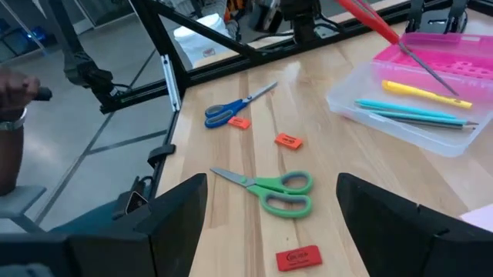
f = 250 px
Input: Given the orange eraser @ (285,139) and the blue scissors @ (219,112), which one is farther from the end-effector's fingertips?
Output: the blue scissors
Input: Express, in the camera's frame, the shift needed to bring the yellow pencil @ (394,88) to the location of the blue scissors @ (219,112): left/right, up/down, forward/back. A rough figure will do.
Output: 314 mm to the left, 30 mm down, 117 mm forward
